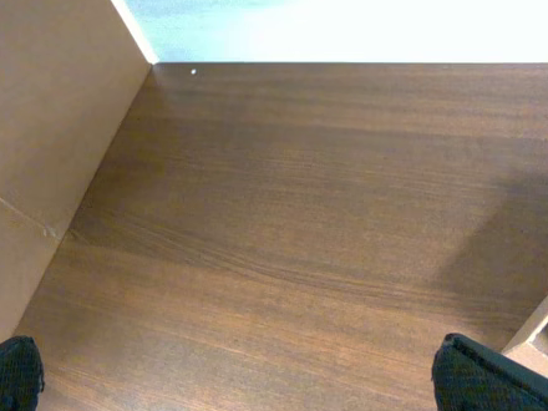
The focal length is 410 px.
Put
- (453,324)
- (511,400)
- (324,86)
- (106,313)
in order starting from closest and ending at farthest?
(511,400) → (453,324) → (106,313) → (324,86)

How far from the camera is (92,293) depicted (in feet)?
1.984

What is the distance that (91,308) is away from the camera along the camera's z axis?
0.593m

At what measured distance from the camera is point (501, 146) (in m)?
0.587

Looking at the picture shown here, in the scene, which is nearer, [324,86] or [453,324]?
[453,324]

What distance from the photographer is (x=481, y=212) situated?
0.544 m

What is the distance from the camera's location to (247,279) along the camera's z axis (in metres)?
0.564

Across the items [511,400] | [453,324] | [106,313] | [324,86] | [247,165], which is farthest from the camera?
[324,86]

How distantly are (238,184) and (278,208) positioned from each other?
0.082 metres

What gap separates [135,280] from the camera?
60.1cm

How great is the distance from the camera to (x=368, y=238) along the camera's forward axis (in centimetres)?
55.8

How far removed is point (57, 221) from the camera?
2.168 ft

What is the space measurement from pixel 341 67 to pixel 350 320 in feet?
1.460

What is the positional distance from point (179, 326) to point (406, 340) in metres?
0.294

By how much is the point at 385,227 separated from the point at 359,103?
229 mm

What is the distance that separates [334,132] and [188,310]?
0.356 m

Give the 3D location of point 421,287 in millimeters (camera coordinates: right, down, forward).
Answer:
(182, 101, 512)

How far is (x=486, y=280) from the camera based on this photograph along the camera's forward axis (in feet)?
1.643

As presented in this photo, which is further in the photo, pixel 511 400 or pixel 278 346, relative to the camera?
pixel 278 346

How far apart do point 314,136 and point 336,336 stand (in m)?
0.319

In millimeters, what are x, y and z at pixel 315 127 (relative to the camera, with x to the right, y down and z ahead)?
(67, -128, 674)

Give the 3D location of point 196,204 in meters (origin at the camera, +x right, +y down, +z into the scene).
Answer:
(-0.126, -0.001, 0.647)

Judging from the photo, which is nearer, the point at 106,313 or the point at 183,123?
the point at 106,313
